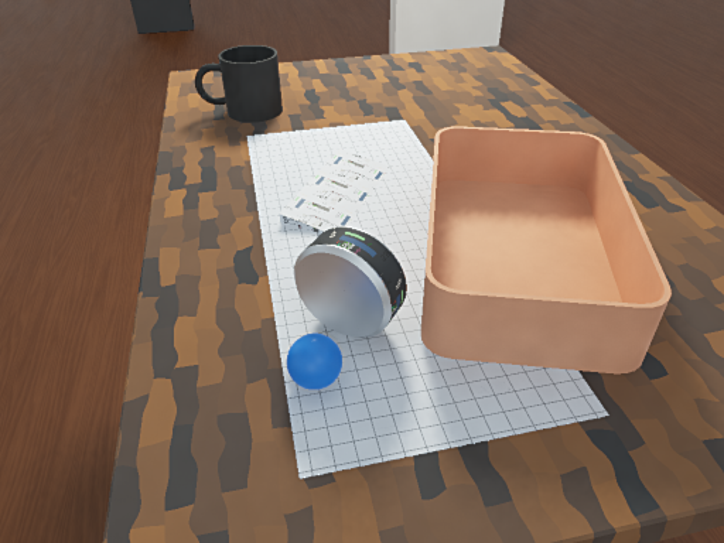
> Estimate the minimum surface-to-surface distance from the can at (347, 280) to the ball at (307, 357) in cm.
About 3 cm
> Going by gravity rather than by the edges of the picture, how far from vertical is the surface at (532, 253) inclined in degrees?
About 90°
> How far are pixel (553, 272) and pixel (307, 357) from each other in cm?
About 25 cm
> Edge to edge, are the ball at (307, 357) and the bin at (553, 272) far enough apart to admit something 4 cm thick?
Yep
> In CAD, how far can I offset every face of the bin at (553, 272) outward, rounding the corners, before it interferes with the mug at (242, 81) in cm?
About 28 cm
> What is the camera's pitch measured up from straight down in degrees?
About 52°
